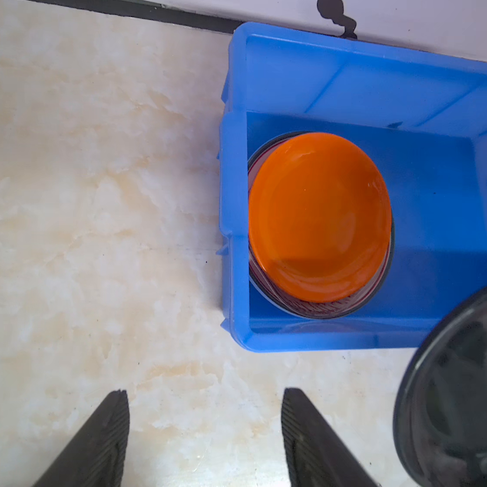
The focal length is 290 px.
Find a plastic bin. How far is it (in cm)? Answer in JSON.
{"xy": [472, 134], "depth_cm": 37.8}
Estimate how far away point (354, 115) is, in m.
0.342
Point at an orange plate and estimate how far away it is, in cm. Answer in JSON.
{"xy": [321, 208], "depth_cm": 30.3}
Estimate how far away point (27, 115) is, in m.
0.295
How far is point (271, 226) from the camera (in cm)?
28.4
